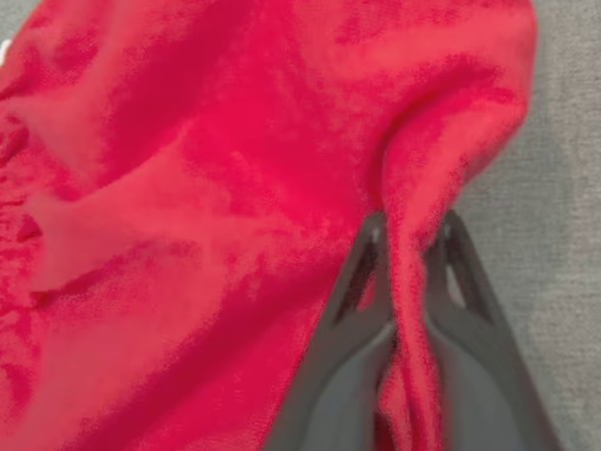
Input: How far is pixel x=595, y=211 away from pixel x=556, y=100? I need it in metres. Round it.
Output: 0.03 meters
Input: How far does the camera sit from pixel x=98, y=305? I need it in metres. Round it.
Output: 0.13 meters
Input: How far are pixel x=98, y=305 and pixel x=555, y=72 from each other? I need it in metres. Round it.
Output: 0.12 meters
